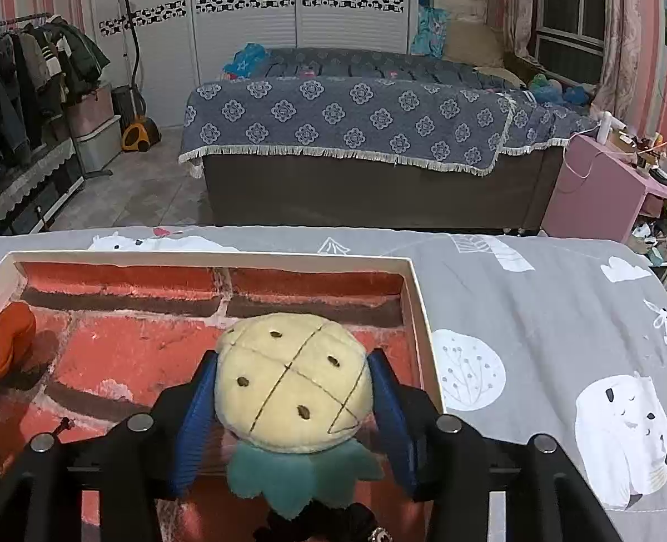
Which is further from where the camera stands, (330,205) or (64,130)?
(64,130)

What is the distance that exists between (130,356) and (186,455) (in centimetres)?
14.7

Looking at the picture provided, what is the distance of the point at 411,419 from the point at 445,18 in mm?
3572

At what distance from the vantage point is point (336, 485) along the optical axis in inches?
3.69

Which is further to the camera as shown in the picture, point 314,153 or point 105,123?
point 105,123

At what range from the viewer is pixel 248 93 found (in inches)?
42.11

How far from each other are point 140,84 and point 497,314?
139.35 inches

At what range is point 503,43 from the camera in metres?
2.480

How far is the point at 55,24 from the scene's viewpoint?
47.12 inches

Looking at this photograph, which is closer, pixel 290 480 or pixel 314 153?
pixel 290 480

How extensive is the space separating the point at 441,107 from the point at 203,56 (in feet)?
8.121

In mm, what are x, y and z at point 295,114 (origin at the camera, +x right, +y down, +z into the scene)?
(-125, -563, 1142)

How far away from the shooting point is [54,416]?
0.139 meters

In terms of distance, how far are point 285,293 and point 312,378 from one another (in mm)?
126

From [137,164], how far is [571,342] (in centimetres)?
280.7

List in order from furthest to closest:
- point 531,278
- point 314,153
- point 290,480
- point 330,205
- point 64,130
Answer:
point 64,130 → point 330,205 → point 314,153 → point 531,278 → point 290,480

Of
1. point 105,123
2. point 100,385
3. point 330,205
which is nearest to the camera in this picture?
point 100,385

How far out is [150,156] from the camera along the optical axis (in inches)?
93.15

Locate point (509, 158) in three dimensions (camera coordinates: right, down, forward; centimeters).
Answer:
(79.6, -49.0, 132.5)

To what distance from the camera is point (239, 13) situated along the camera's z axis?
7.643 feet

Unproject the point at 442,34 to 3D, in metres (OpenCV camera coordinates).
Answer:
(1.111, -2.213, 2.567)

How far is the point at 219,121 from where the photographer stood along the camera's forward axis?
111.1cm

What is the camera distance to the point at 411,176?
1.346m
